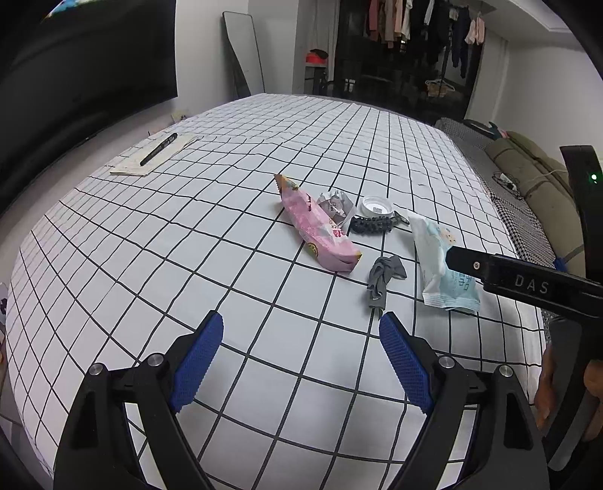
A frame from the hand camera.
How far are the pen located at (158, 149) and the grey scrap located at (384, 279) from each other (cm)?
About 47.0 centimeters.
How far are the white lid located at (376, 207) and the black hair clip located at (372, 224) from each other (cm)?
About 5.3 centimeters.
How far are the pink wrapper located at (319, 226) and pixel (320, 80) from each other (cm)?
About 331.5 centimeters.
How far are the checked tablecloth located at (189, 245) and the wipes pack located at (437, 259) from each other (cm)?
About 23.8 centimeters.
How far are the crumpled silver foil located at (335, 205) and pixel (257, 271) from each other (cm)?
About 10.2 centimeters.
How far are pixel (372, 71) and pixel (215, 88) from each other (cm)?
About 244.4 centimeters.
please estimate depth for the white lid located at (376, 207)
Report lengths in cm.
Roughly 28.0 centimeters.
